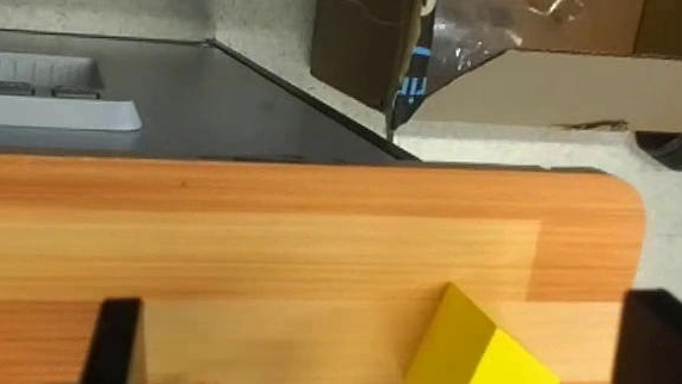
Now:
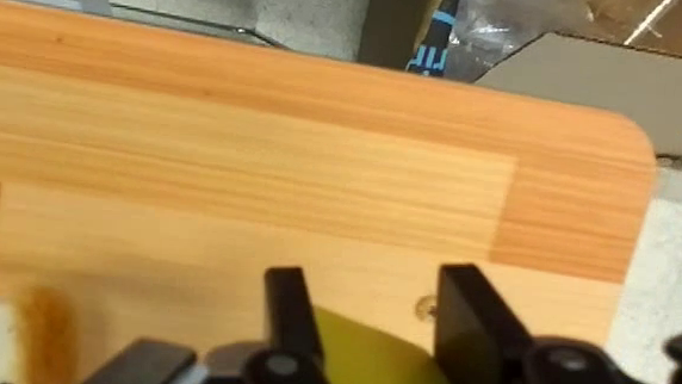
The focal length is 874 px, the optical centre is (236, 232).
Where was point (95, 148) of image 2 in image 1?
[217, 262]
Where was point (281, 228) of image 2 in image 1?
[370, 300]
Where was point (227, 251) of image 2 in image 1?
[329, 324]
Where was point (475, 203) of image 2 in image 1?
[514, 258]
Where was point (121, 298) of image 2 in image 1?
[245, 374]
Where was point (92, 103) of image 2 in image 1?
[211, 228]
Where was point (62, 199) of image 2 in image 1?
[193, 306]
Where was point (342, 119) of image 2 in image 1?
[407, 212]
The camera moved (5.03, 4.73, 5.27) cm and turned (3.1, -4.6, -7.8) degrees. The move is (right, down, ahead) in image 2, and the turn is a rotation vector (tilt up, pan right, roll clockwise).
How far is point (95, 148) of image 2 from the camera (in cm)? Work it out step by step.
In image 1: (217, 262)
Lens distortion: small
With the camera's turn undone = (217, 262) rotated by (-3.1, 4.6, 7.8) degrees = (280, 311)
Parallax in x = 280 - 95 = 185 px
Pixels from centre = 280 - 236 = 44 px
Depth = (focal length · move right - pixels from centre · move ahead) / parallax = (874 · 5.03 - 44 · 5.27) / 185 = (4396.22 - 231.88) / 185 = 4164.34 / 185 = 22.5 cm
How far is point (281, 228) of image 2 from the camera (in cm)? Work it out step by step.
In image 1: (370, 300)
Lens distortion: small
With the camera's turn undone = (370, 300) rotated by (-3.1, 4.6, 7.8) degrees = (430, 372)
Parallax in x = 430 - 281 = 149 px
Pixels from centre = 430 - 236 = 194 px
Depth = (focal length · move right - pixels from centre · move ahead) / parallax = (874 · 5.03 - 194 · 5.27) / 149 = (4396.22 - 1022.38) / 149 = 3373.84 / 149 = 22.6 cm
